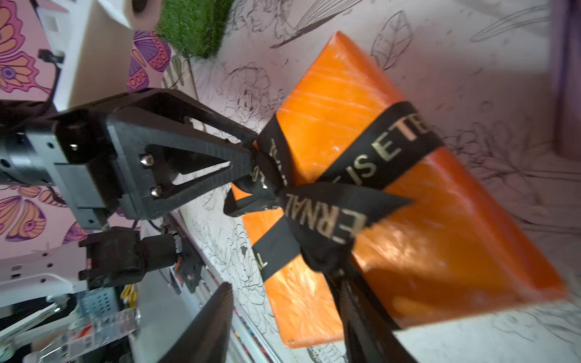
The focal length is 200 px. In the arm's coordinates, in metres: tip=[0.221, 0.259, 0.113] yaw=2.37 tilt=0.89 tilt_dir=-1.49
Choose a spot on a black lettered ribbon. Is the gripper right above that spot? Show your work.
Black lettered ribbon: pixel (329, 208)
Where the gripper would land: (316, 278)
Offset right in the image ~ 0.020 m
Offset up in the image ~ 0.038 m
Image right, in the arm's axes = (cos(yaw), sin(yaw)) = (cos(2.37), sin(2.37)) = (-0.717, 0.697)
Image up, in the arm's axes = (-sin(yaw), cos(yaw)) = (-0.697, -0.717)
Move = offset right * image right + offset up * image up = 0.020 * (-0.717, 0.697) + 0.038 * (-0.697, -0.717) = (-0.041, -0.013) m
New position = tip + move = (0.221, 0.259) + (-0.041, -0.013) = (0.180, 0.246) m
Length of the move = sqrt((-0.041)**2 + (-0.013)**2) = 0.043 m
Lined up (within 0.02 m)? 0.043 >= 0.02, so no
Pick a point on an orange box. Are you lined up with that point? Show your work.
Orange box: pixel (448, 261)
Where the gripper would land: (316, 278)
Offset right in the image ~ 0.059 m
Offset up in the image ~ 0.021 m
Image right, in the arm's axes = (cos(yaw), sin(yaw)) = (cos(2.37), sin(2.37)) = (-0.717, 0.697)
Image up, in the arm's axes = (-sin(yaw), cos(yaw)) = (-0.697, -0.717)
Move = offset right * image right + offset up * image up = 0.059 * (-0.717, 0.697) + 0.021 * (-0.697, -0.717) = (-0.057, 0.026) m
New position = tip + move = (0.221, 0.259) + (-0.057, 0.026) = (0.164, 0.285) m
Length of the move = sqrt((-0.057)**2 + 0.026**2) = 0.063 m
Lined up (within 0.02 m)? 0.063 >= 0.02, so no
